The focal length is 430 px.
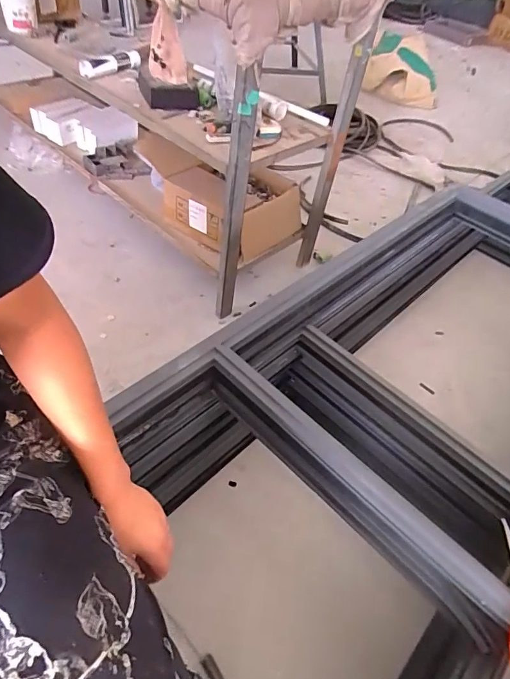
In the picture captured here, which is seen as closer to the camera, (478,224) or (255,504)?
(255,504)

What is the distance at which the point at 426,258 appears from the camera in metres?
1.311

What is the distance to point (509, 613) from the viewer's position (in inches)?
21.16

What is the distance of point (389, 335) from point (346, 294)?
0.494 metres

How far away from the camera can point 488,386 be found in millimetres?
1316

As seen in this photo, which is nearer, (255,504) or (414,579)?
(414,579)

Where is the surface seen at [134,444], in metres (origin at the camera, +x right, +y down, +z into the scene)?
(-0.195, 0.168, 0.679)

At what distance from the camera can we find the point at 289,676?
2.538 ft

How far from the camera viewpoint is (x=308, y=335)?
0.923m

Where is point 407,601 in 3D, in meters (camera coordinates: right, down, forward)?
(0.286, 0.494, 0.825)

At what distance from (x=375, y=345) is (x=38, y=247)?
126.4cm

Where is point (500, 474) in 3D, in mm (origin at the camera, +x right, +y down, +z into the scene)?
(419, 231, 756)

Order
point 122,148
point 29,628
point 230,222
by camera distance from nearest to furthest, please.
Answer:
1. point 29,628
2. point 230,222
3. point 122,148

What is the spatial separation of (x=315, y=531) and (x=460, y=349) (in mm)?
803

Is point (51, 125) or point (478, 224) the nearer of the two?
point (478, 224)

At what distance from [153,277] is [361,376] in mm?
854

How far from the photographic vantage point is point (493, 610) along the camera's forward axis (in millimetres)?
546

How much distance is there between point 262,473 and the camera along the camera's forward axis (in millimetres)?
1007

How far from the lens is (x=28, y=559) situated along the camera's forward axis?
347mm

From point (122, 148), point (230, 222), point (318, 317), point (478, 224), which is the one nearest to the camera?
point (318, 317)

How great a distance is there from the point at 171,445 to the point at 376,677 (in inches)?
21.28

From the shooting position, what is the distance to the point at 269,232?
1.302 m

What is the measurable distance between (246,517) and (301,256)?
944mm
